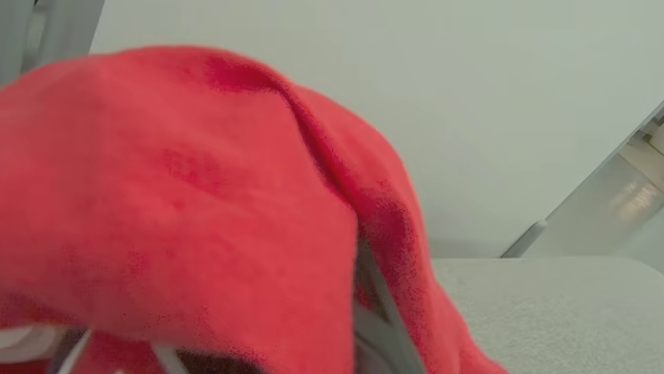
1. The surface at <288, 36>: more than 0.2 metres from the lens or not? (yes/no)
Yes
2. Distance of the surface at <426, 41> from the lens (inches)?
23.7
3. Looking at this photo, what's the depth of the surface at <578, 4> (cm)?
67.6
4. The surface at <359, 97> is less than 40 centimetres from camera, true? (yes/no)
No
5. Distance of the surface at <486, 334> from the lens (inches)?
15.2
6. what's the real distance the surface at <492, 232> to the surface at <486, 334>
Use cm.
68.4
